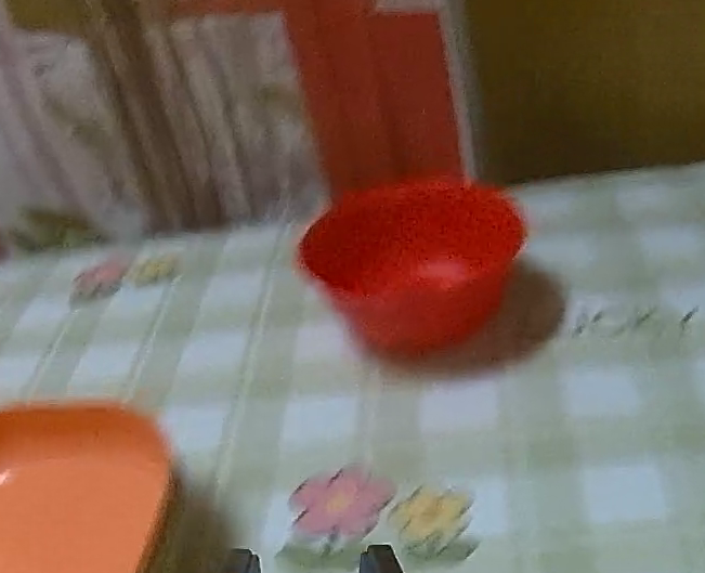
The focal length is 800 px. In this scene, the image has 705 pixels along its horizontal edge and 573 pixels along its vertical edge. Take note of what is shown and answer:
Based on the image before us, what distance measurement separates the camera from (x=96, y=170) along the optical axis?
1.984ft

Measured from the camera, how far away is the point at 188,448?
37.9 cm

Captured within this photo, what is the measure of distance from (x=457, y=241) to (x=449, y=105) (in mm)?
145

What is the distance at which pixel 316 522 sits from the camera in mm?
328

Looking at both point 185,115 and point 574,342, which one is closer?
point 574,342

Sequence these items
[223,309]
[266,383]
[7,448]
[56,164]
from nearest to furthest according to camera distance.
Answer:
[7,448]
[266,383]
[223,309]
[56,164]

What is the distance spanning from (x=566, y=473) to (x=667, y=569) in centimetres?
6.4

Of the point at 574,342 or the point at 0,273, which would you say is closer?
the point at 574,342

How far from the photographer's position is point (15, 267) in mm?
582

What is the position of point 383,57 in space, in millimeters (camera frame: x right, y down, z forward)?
(22, -156, 539)

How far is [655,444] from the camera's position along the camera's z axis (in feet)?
1.076

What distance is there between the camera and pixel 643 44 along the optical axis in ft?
1.796

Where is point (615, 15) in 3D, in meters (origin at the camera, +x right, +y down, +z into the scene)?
(0.189, -0.197, 0.540)

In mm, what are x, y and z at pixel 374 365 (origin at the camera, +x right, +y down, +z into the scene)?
(11, 40, 408)

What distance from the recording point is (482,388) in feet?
1.247

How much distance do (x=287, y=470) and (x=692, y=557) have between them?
17.9 cm

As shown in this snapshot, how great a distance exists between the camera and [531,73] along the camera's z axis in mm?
575

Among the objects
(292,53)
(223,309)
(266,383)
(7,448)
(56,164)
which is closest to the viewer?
(7,448)

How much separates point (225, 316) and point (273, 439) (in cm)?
11.4

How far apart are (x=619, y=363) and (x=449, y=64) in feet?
0.839

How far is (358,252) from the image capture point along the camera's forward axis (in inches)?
17.87

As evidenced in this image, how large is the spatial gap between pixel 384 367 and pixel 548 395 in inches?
3.35

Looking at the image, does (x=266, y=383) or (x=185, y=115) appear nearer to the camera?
(x=266, y=383)
